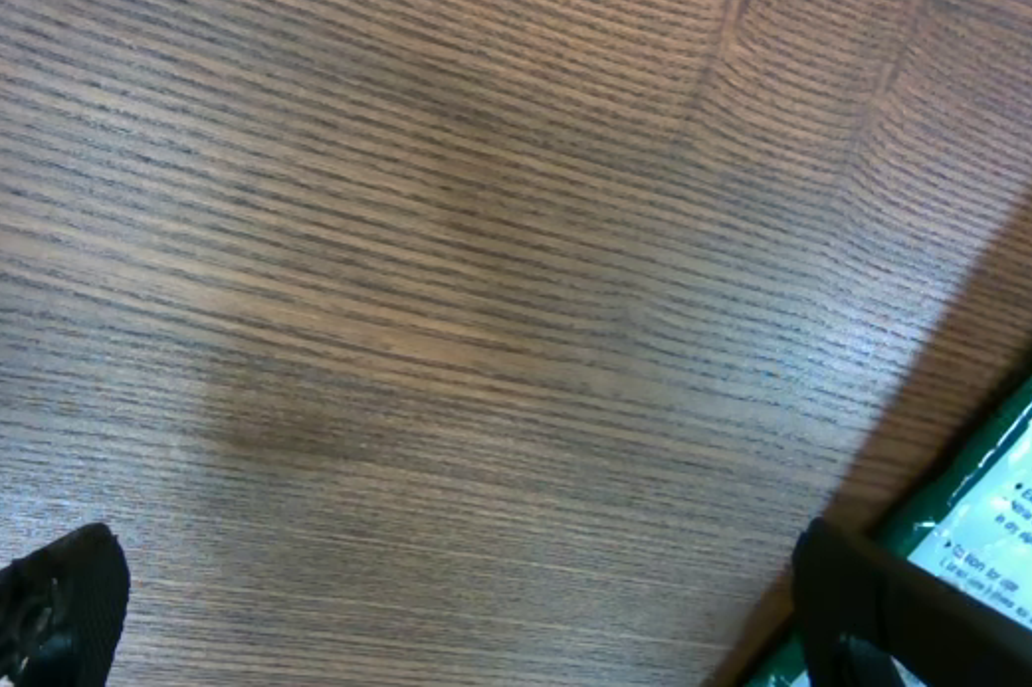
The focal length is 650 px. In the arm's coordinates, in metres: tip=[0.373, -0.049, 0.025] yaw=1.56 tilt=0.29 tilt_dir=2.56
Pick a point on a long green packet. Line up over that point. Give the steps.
Long green packet: pixel (995, 527)
Where the gripper would land: (426, 457)
Offset right in the picture ≈ 0.127 m
Offset up in the picture ≈ -0.019 m
Picture right, in the arm's axes = (cos(yaw), sin(yaw)) = (cos(1.56), sin(1.56)) = (0.011, 1.000)
Picture up, in the arm's axes = (-sin(yaw), cos(yaw)) = (-1.000, 0.011)
Move = offset right × picture right + offset up × picture up = 0.127 × (0.011, 1.000) + (-0.019) × (-1.000, 0.011) = (0.020, 0.127) m
New position = tip + move = (0.373, -0.049) + (0.020, 0.127) = (0.393, 0.078) m
Length of the move = √(0.020² + 0.127²) = 0.129 m
Lined up to begin with (within 0.02 m)? 0.129 ≥ 0.02, so no
